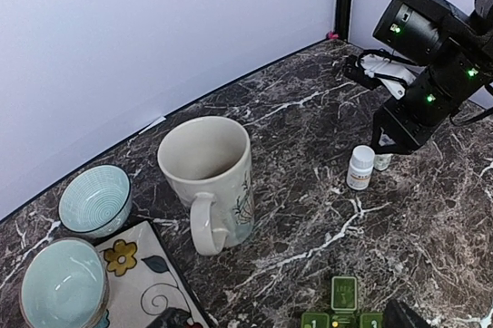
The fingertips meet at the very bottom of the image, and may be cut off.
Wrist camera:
Project the fingertip-to-white ribbed cap vector onto the approach axis: how long is it? Roughly is fine. 0.29 m
teleop check: sideways distance from claw to the white ribbed cap? Roughly is fine. 0.10 m to the right
